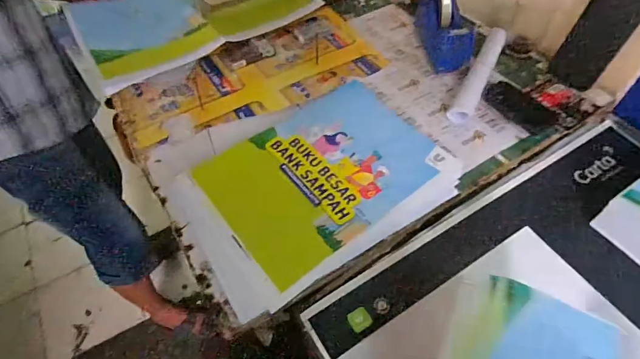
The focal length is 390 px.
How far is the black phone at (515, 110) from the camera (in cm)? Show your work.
Edge pixels: (487, 85), (551, 127)
Physical span across the view ≈ 12.4 cm
Apparent span = √((551 - 487)² + (127 - 85)²) = 77 px
Depth = focal length × physical span / apparent span = 390 × 12.4 / 77 = 62.8 cm
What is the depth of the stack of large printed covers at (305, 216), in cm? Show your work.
Edge pixels: (229, 302), (454, 156)
Physical span across the view ≈ 38.1 cm
Apparent span = √((454 - 229)² + (302 - 156)²) = 268 px
Depth = focal length × physical span / apparent span = 390 × 38.1 / 268 = 55.4 cm
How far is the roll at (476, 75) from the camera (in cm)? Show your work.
Edge pixels: (503, 29), (455, 122)
Physical span across the view ≈ 17.7 cm
Apparent span = √((503 - 455)² + (122 - 29)²) = 105 px
Depth = focal length × physical span / apparent span = 390 × 17.7 / 105 = 65.7 cm
